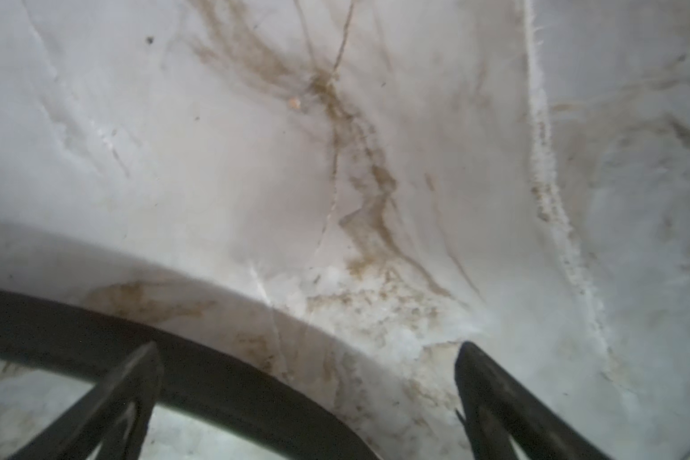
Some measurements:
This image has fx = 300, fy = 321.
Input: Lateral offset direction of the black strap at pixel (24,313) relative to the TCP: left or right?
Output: left
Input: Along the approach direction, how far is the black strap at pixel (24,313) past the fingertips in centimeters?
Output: 2.9
